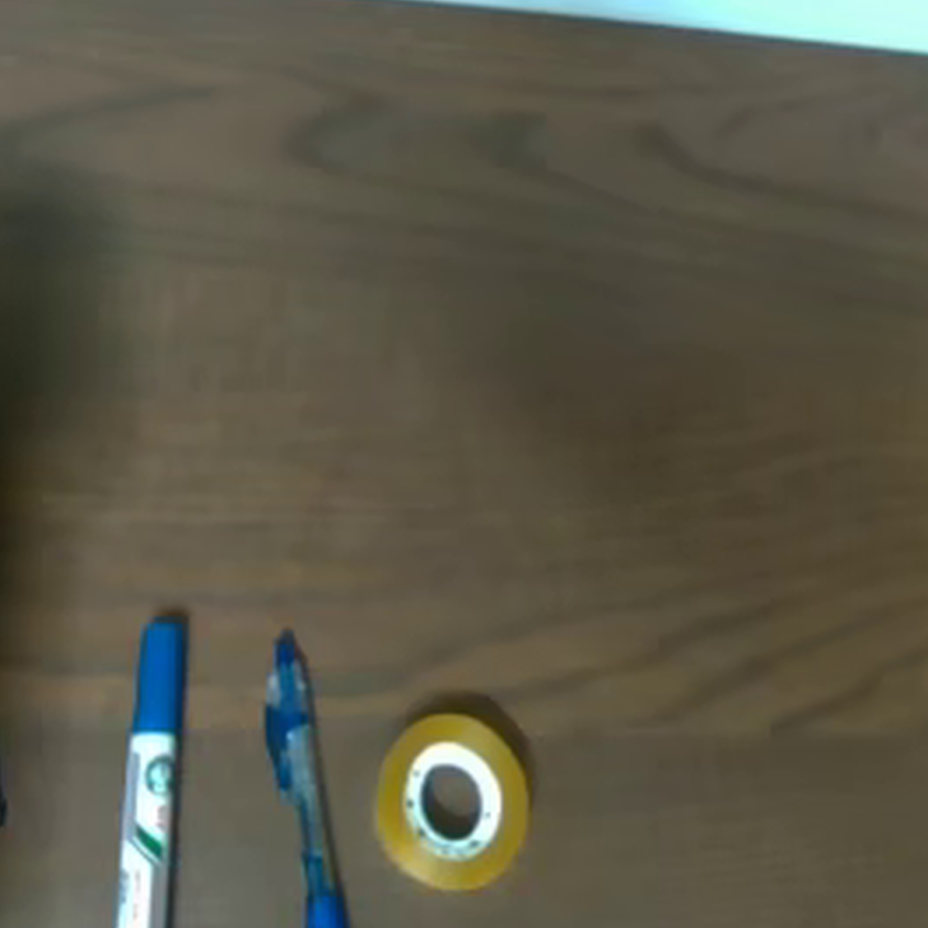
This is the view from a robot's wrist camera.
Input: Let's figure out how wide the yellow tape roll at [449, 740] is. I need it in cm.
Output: 5.2 cm.
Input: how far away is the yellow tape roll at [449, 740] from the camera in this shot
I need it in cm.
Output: 40.5 cm.
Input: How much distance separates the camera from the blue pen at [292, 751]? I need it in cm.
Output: 40.5 cm.
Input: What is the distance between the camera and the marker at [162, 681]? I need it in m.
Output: 0.402 m.
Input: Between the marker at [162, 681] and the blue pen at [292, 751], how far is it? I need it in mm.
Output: 52 mm.
